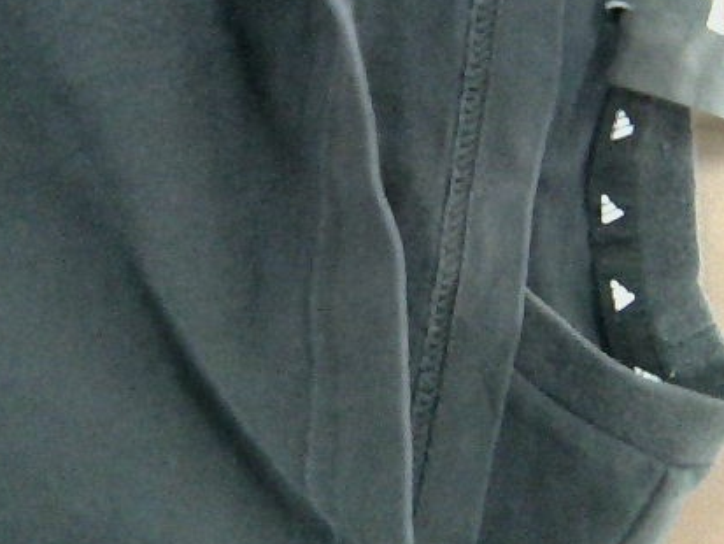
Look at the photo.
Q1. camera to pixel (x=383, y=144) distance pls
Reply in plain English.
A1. Maybe 162 mm.

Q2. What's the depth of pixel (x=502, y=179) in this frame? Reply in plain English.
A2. 166 mm from the camera.

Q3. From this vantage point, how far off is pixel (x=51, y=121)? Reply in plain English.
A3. 159 mm from the camera.

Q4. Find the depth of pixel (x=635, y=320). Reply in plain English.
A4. Approximately 177 mm.

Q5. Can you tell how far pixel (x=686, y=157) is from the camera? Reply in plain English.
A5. That's 174 mm.

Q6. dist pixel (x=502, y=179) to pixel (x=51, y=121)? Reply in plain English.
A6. Around 91 mm, point to point.

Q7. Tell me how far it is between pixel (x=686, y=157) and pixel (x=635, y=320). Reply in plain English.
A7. About 37 mm.

